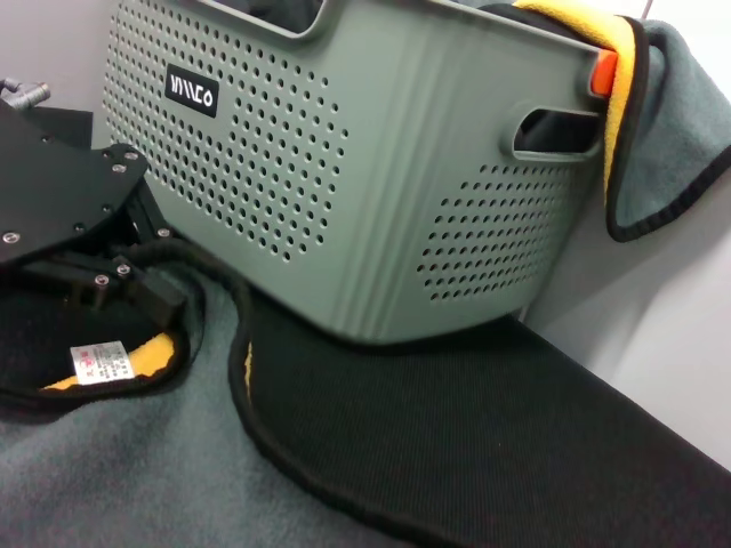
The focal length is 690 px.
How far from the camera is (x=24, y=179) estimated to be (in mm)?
278

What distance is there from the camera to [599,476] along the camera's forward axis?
35.2cm

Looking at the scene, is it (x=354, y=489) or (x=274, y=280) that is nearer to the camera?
(x=354, y=489)

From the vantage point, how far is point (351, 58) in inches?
13.60

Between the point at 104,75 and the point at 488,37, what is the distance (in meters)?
0.314

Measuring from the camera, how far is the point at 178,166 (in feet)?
1.480

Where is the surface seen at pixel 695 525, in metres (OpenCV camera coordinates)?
(0.155, 0.120, 0.336)

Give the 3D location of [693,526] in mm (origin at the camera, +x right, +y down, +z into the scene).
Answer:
(154, 120, 335)

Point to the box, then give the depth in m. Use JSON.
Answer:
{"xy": [344, 171], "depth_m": 0.364}

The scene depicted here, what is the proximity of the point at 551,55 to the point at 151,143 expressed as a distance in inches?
10.58

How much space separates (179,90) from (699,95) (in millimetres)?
319

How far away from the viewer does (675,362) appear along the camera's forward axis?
0.463 metres

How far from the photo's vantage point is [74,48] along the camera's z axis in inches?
25.99

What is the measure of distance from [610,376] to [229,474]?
0.323 metres

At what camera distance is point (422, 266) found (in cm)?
38.8

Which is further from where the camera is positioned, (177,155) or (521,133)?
(177,155)

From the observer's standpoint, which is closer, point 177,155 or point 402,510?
point 402,510

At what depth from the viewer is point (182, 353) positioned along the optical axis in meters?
0.320

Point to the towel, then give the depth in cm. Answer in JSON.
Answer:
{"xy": [138, 468], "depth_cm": 27.0}
